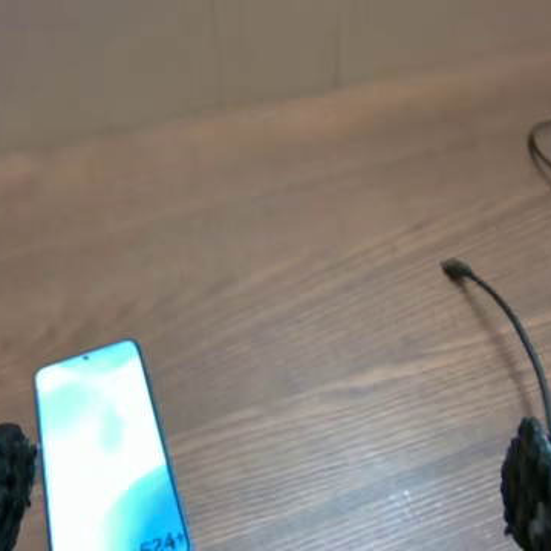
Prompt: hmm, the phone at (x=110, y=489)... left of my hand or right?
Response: left

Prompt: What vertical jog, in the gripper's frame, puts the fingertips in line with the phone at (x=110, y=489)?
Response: down 17.2 cm

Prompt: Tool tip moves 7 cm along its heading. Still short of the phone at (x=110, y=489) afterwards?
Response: yes

